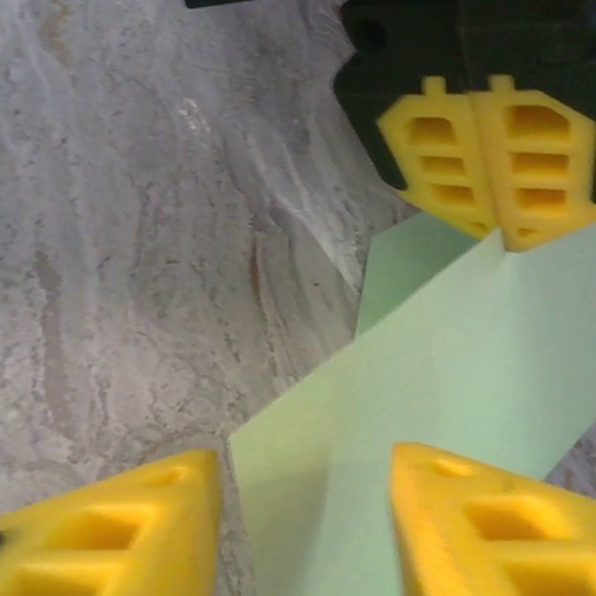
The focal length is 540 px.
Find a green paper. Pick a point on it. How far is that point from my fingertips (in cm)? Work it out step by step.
Where the fingertips would meet: pixel (306, 472), depth ≈ 9.3 cm
Green paper: pixel (500, 360), depth ≈ 13.9 cm
Forward = object depth - fingertip depth = 13.9 - 9.3 = 4.6 cm
Right of the fingertips ≈ 5.1 cm
Down from the fingertips ≈ -1.1 cm
Straight-line distance = √(forward² + right² + down²) = √(4.6² + 5.1² + (-1.1)²) = 7.0 cm
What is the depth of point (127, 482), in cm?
7.7
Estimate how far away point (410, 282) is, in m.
0.18
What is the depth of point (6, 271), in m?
0.13
